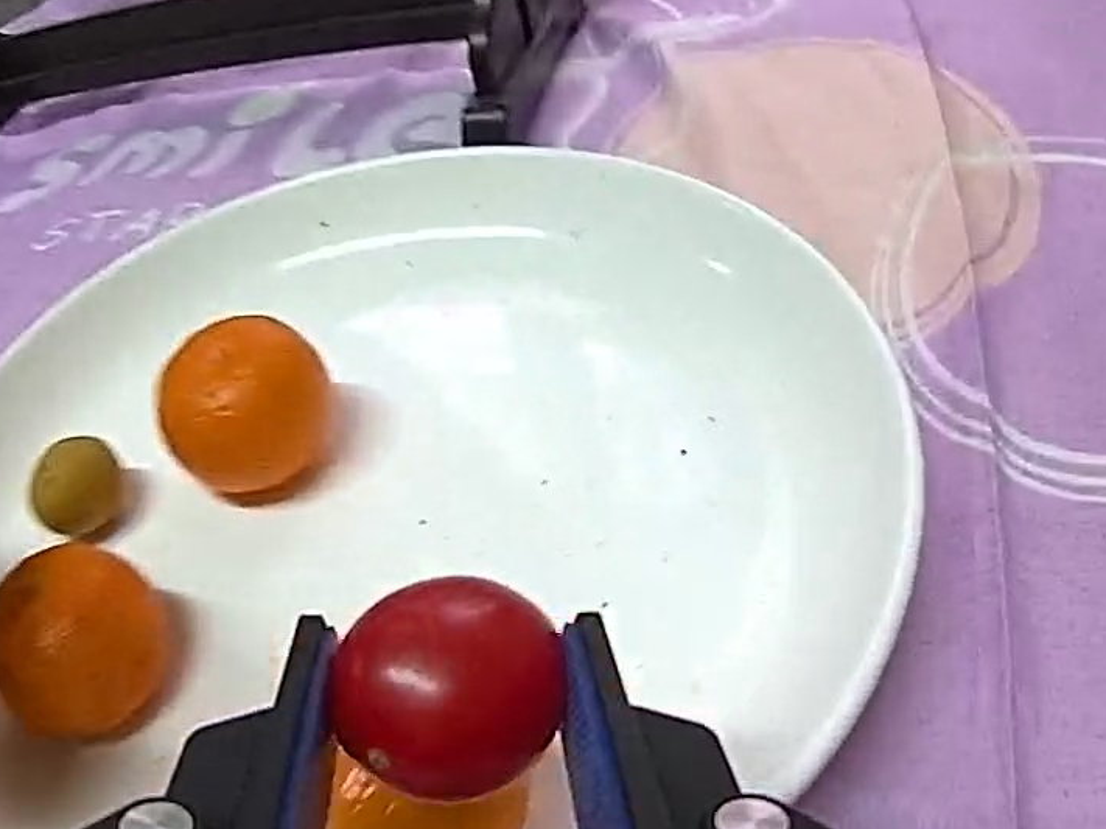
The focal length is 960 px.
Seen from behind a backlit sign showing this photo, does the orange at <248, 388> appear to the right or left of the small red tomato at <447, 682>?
right
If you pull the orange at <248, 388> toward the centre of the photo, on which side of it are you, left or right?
right
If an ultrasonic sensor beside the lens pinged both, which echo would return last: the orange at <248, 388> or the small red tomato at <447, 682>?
the orange
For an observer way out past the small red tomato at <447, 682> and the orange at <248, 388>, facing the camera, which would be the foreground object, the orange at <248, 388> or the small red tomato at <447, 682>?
the orange
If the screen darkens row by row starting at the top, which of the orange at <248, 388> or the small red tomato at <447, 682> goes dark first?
the orange
